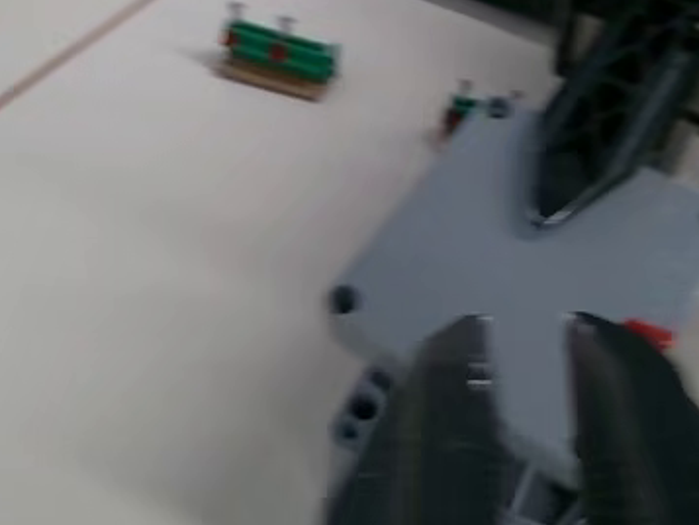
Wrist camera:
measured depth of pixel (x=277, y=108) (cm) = 32
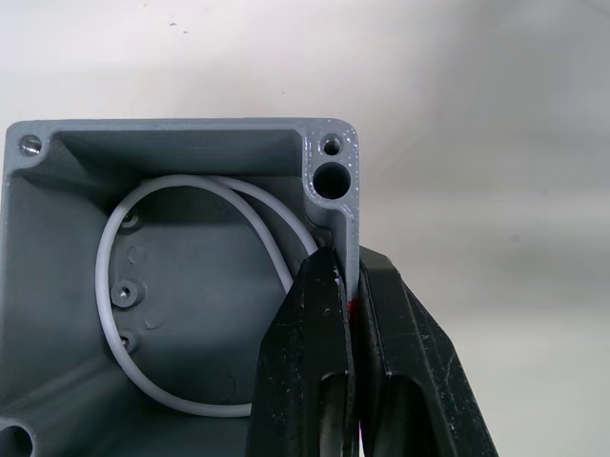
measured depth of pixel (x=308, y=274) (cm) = 8
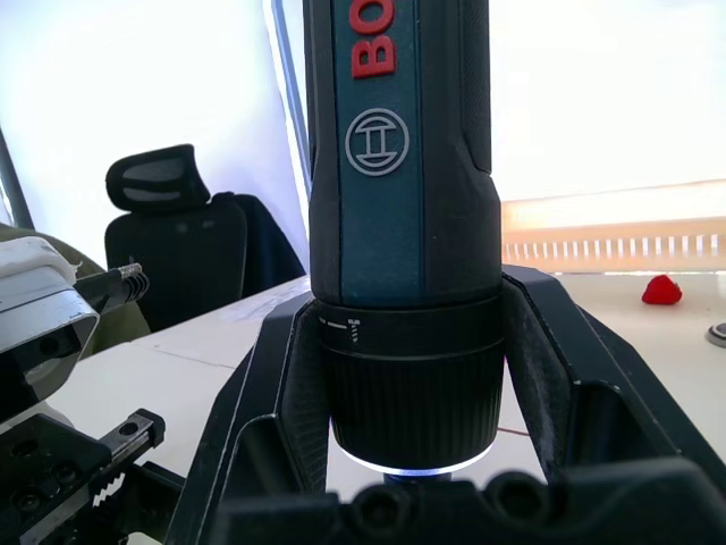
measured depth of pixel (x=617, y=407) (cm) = 6
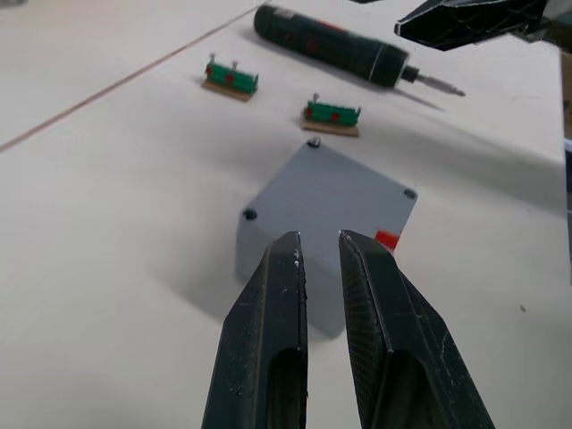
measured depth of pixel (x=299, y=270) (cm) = 7
